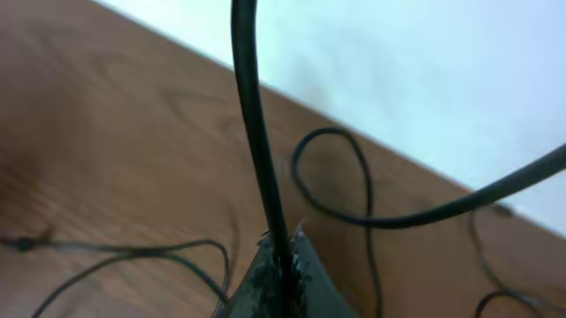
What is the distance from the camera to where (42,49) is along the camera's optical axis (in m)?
0.39

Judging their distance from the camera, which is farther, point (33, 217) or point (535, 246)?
point (535, 246)

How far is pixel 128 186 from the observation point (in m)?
0.34

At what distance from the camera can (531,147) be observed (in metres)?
0.40

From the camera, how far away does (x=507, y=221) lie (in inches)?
19.58

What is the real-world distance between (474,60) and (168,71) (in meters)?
0.41

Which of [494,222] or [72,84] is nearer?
[72,84]

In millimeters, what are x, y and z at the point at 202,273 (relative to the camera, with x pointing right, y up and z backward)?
(-87, -131, -323)

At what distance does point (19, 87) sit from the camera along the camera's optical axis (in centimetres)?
36.0

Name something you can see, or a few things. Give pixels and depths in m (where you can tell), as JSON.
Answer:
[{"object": "black cable", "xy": [252, 105]}, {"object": "pale wall", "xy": [424, 71], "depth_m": 0.362}]

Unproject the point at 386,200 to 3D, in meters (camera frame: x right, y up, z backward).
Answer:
(0.166, -0.066, -0.445)

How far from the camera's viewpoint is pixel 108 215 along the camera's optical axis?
322 mm

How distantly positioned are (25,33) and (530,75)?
2.131 ft

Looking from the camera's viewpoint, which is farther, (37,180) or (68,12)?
(68,12)

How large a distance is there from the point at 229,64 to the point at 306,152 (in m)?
0.19

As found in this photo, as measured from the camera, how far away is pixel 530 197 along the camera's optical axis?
0.47m

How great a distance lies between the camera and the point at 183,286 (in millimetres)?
312

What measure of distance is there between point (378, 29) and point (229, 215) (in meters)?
0.29
